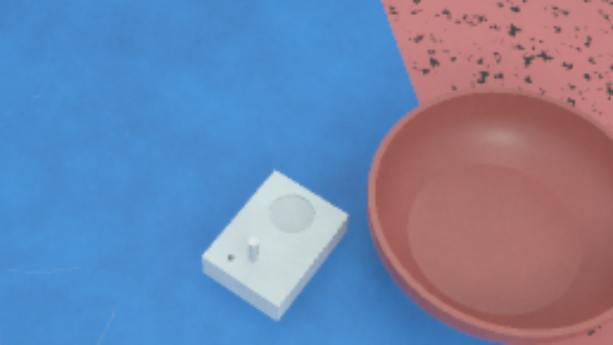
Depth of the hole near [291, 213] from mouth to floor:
3 millimetres
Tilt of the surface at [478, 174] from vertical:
88 deg
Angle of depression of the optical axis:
57 deg
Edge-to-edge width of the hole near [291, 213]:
30 millimetres
